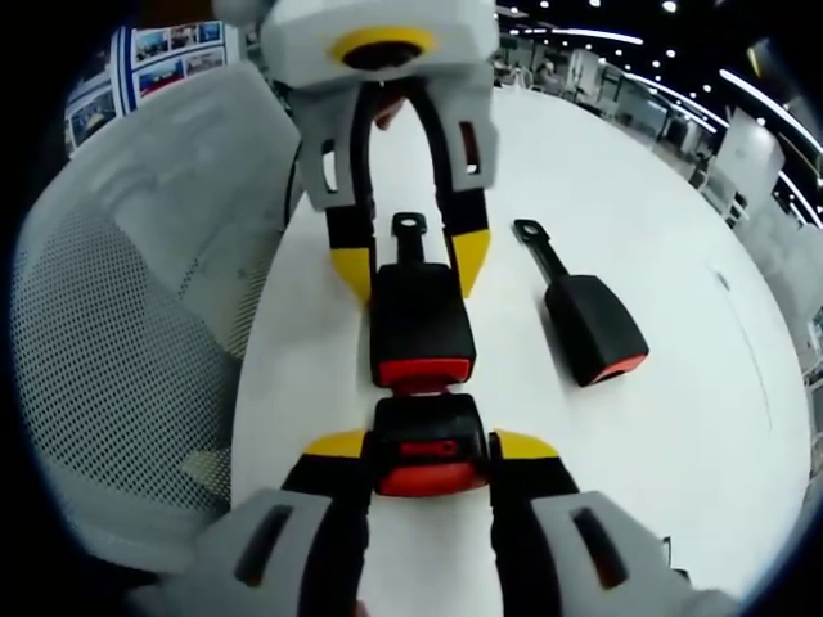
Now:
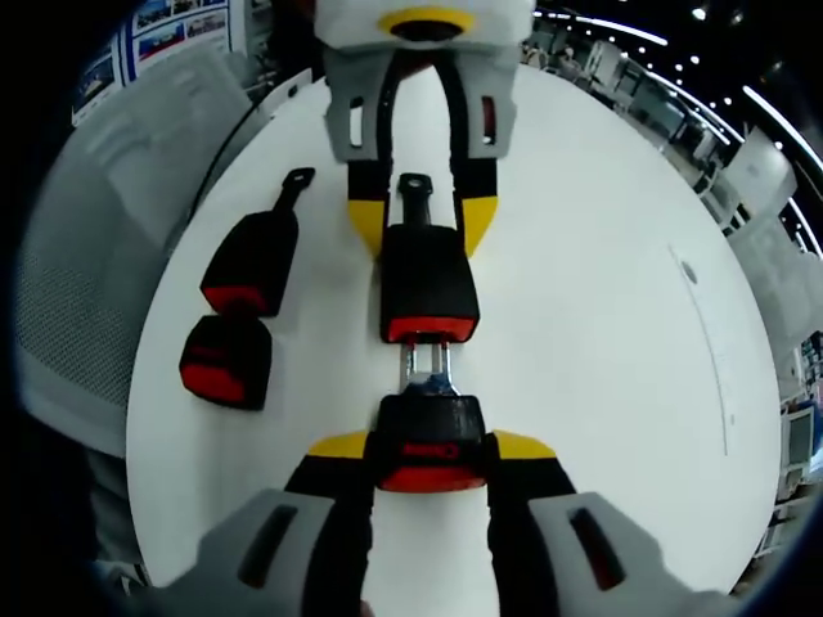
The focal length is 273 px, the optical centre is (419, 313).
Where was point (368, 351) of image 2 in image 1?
[560, 401]
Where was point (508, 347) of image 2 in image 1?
[645, 374]
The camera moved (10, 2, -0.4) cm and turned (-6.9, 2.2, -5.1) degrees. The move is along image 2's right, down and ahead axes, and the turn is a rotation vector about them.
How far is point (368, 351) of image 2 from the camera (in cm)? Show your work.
Same point in image 1: (560, 401)
Lens distortion: too large to triangulate
Estimated depth ≈ 14.9 cm
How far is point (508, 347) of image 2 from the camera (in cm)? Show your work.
Same point in image 1: (645, 374)
Lens distortion: too large to triangulate
Estimated depth ≈ 15.9 cm
